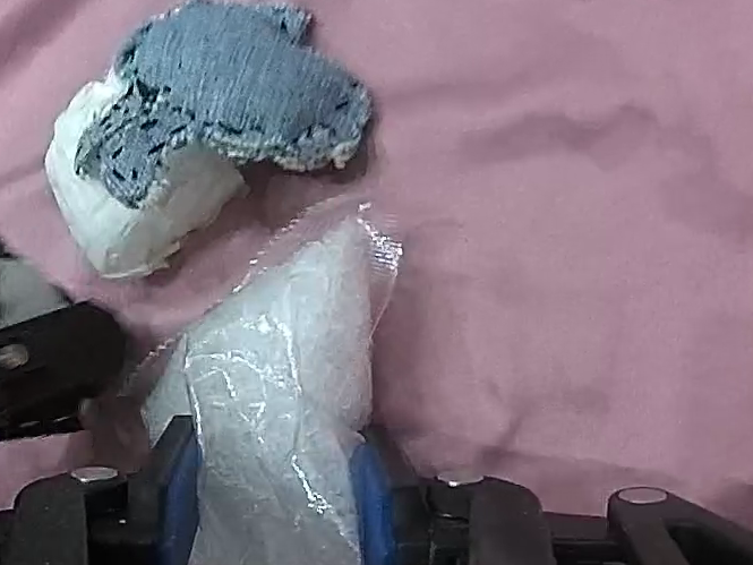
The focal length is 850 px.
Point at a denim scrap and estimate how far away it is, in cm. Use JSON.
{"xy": [229, 78], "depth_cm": 18.3}
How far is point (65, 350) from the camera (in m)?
0.177
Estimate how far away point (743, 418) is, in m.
0.127
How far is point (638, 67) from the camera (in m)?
0.159
